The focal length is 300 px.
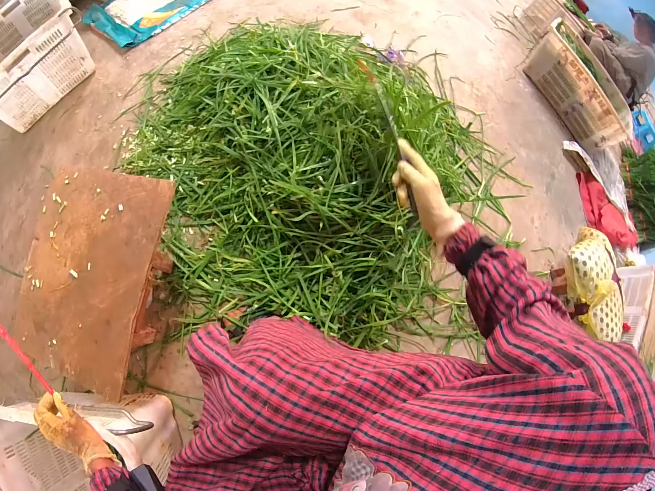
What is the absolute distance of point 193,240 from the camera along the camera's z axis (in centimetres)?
74.6

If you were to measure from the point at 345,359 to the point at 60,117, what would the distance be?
53.13 inches

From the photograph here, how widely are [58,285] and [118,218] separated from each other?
19.1 centimetres

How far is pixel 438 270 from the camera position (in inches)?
33.77

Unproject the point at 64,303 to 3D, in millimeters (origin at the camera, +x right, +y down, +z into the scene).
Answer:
(-496, 110, 410)

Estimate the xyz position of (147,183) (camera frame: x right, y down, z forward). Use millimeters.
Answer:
(-335, -120, 490)

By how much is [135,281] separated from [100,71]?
3.330 feet

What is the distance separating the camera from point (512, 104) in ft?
4.152

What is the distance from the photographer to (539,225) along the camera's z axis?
105.5cm

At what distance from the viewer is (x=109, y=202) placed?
1.521 feet

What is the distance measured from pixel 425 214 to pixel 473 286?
5.14 inches

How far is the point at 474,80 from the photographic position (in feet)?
3.815

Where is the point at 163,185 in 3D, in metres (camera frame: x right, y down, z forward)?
(-0.299, -0.114, 0.495)

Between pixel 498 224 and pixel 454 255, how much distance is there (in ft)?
2.241

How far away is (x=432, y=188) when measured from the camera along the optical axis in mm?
449

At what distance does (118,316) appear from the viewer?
0.434 m

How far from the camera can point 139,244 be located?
0.471 metres

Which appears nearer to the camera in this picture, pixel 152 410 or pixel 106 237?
pixel 106 237

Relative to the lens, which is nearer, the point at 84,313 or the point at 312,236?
the point at 84,313

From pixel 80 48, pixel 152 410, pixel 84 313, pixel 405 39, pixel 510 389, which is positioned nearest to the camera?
pixel 510 389

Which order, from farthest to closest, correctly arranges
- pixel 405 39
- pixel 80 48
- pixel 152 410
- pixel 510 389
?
pixel 405 39 → pixel 80 48 → pixel 152 410 → pixel 510 389

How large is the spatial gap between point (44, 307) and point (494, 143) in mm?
1516
